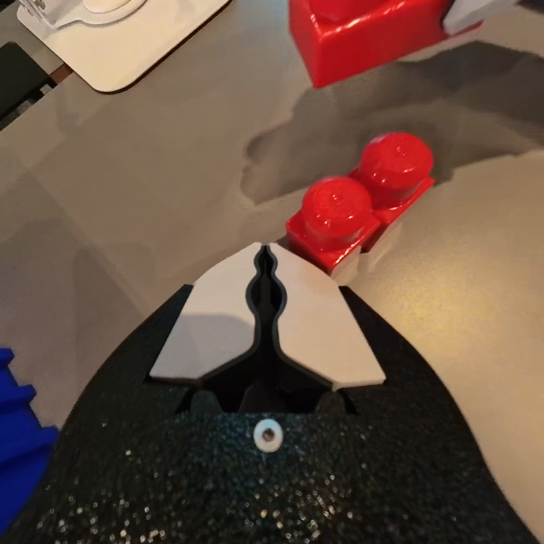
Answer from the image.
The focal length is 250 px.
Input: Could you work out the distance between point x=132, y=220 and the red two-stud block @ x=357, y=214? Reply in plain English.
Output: The red two-stud block @ x=357, y=214 lies at a distance from point x=132, y=220 of about 15.7 centimeters.
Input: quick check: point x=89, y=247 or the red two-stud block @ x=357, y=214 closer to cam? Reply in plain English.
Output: In this photo, of point x=89, y=247 and the red two-stud block @ x=357, y=214, the one closer to the camera is the red two-stud block @ x=357, y=214.
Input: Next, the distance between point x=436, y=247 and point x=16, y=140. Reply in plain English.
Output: The vector from point x=436, y=247 to point x=16, y=140 has a length of 34.9 centimeters.
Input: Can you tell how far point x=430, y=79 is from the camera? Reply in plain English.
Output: The depth of point x=430, y=79 is 17.1 centimeters.
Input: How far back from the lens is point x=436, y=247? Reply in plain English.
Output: From the viewpoint of this photo, point x=436, y=247 is 14.3 centimeters away.
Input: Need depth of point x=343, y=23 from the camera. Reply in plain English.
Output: Relative to the camera, point x=343, y=23 sits at a depth of 7.5 centimeters.
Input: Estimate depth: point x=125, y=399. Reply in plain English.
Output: The camera's distance to point x=125, y=399 comes out to 5.9 centimeters.
